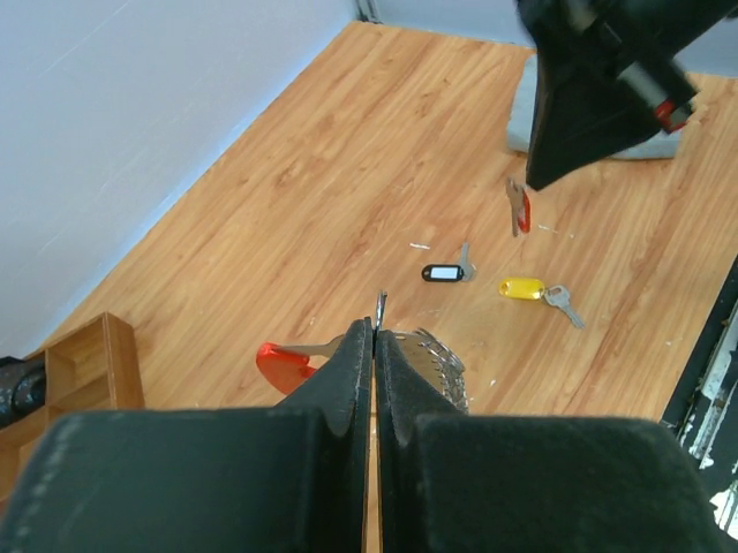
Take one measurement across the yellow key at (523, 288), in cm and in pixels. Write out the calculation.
True span ≈ 4.6 cm
Edges: (499, 288), (544, 288)
Span in the image = 544 - 499 = 45 px
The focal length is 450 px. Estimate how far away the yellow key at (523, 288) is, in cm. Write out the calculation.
Distance from the camera = focal length * true span / span in the image = 450 * 4.6 / 45 = 46.0 cm
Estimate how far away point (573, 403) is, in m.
0.410
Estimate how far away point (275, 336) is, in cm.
53.9
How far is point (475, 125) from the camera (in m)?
0.621
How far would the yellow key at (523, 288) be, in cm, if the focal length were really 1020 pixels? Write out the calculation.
Distance from the camera = focal length * true span / span in the image = 1020 * 4.6 / 45 = 104.3 cm
